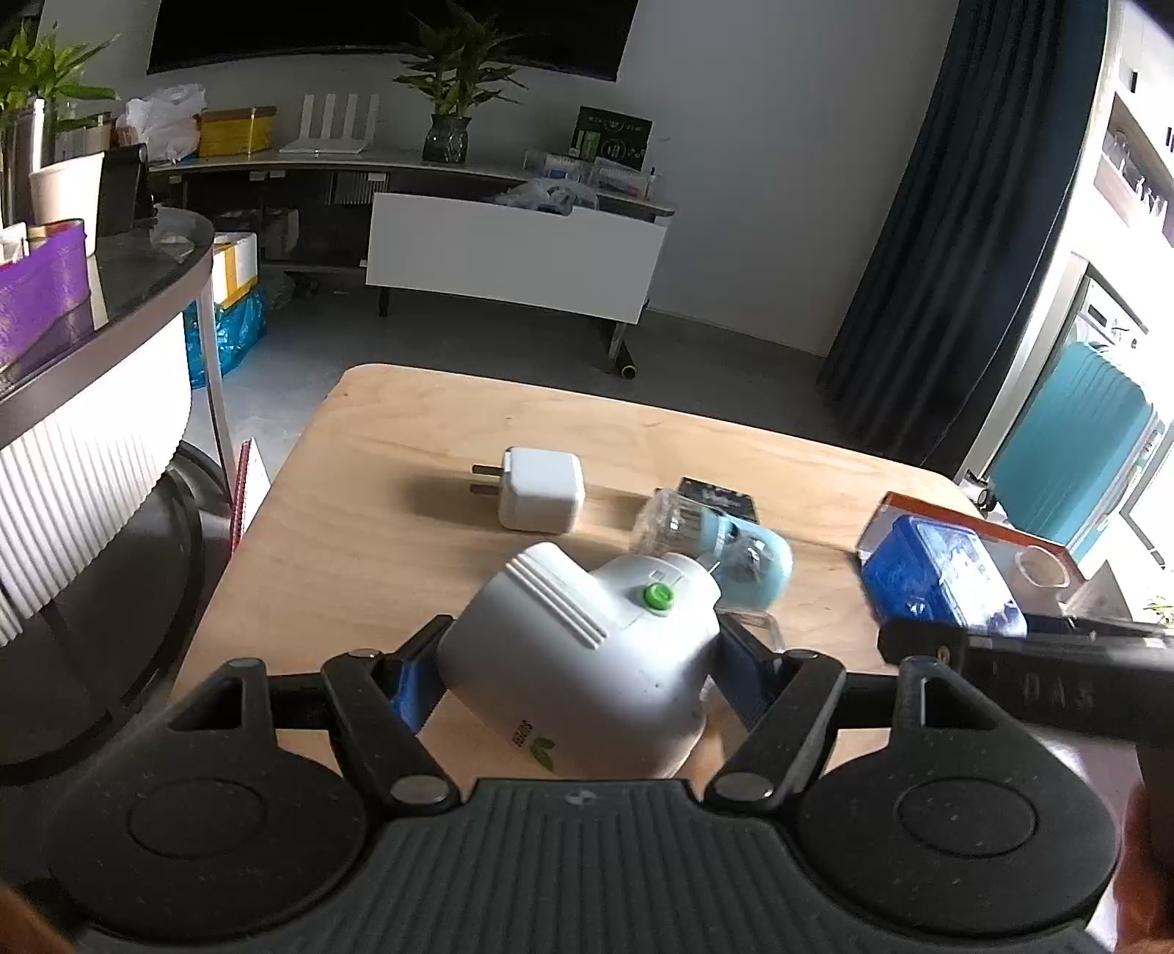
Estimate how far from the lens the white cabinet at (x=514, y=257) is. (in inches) ~39.5 in
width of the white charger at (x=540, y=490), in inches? ~1.7 in
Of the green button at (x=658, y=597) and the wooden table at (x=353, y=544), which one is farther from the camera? the wooden table
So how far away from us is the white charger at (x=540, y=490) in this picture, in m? ~0.264 m
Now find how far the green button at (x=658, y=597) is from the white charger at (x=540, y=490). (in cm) ~15.3 cm
